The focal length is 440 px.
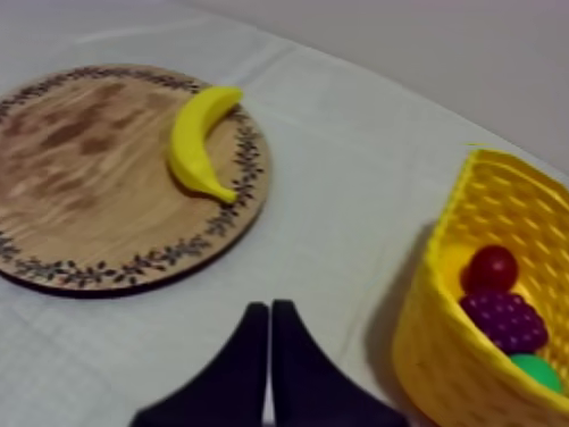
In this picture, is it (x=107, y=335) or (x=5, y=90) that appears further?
(x=5, y=90)

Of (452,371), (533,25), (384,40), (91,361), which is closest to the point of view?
(452,371)

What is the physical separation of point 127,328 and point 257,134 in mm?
229

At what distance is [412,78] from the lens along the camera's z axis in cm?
60.4

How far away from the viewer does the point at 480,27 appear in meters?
0.53

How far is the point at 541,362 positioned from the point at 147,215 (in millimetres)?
317

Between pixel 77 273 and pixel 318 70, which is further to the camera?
pixel 318 70

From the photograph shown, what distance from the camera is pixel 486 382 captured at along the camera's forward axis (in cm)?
20.8

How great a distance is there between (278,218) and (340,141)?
0.474ft

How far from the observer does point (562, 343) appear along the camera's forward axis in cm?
31.3

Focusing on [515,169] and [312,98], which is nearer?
[515,169]

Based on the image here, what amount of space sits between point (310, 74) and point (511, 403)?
0.47 m

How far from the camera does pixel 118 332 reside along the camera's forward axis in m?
0.27

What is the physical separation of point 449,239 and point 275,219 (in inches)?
6.28

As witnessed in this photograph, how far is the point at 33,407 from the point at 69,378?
3.1 centimetres

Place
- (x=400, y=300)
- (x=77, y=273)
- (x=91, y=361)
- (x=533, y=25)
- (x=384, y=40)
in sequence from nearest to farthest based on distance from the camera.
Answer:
(x=91, y=361), (x=77, y=273), (x=400, y=300), (x=533, y=25), (x=384, y=40)

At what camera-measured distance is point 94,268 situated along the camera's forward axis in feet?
0.94

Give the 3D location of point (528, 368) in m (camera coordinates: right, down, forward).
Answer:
(0.167, 0.106, 0.255)

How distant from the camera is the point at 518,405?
20.4 centimetres

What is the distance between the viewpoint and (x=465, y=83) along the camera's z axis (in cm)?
57.7

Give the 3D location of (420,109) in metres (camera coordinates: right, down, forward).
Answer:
(0.187, -0.143, 0.575)

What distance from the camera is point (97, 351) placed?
0.831 ft

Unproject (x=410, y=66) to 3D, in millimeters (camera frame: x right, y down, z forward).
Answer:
(182, -213, 596)
